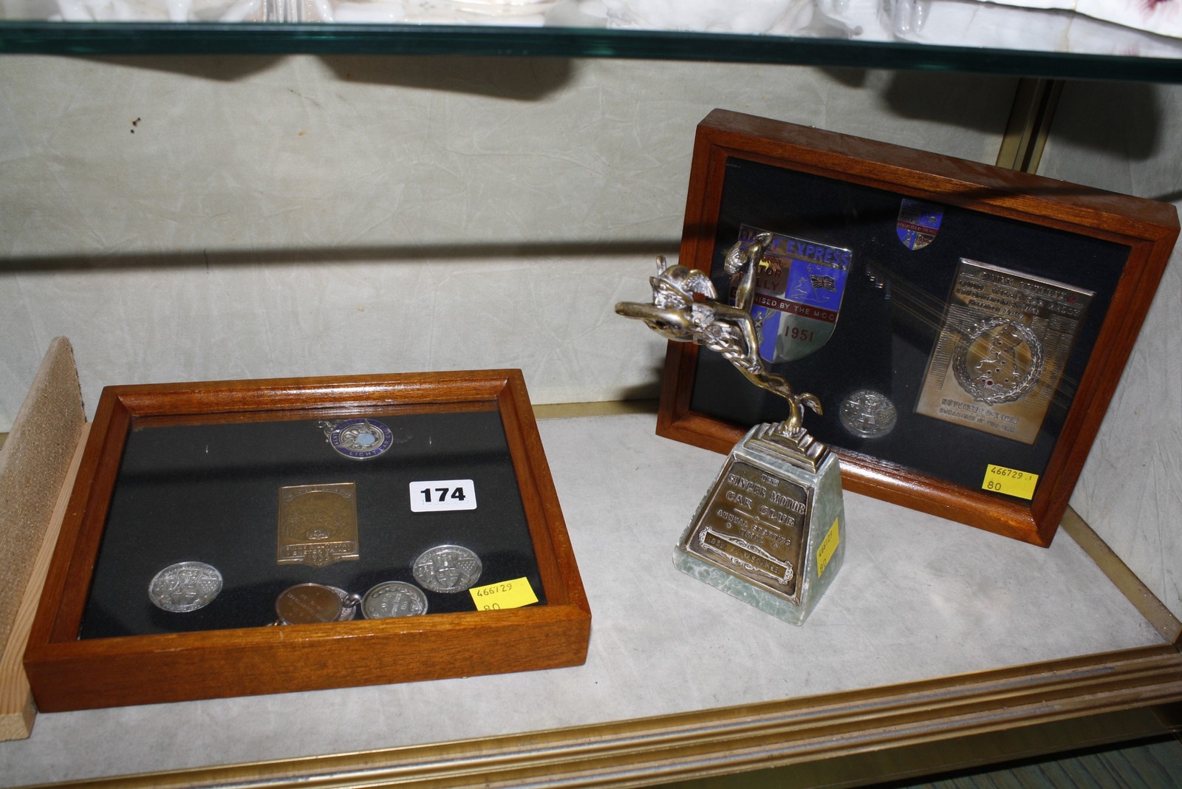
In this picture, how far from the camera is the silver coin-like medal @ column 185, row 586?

Roughly 80.6 centimetres.

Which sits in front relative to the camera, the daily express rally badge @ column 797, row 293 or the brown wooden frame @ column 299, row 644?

The brown wooden frame, I think.

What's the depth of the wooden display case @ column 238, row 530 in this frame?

Somewhere near 84.7 centimetres.

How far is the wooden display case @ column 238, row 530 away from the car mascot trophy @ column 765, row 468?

Around 30.3 centimetres, point to point.

